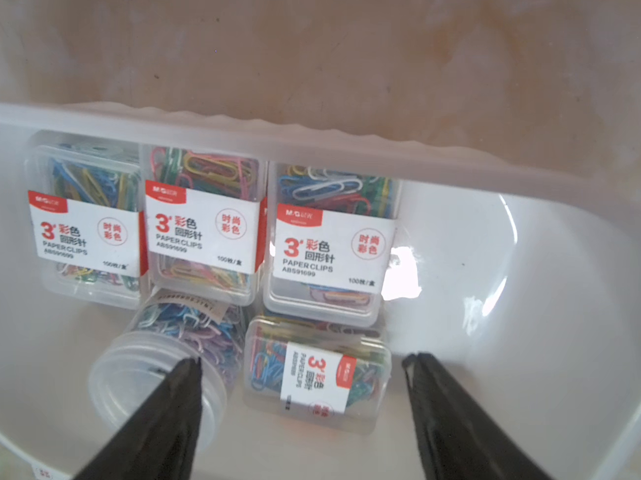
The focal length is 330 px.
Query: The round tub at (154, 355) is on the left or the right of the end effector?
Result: Left, that's it.
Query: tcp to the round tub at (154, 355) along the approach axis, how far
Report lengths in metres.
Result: Approximately 0.03 m.
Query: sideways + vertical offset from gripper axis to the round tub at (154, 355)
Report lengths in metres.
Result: It's 0.06 m to the left and 0.03 m down in the gripper's frame.
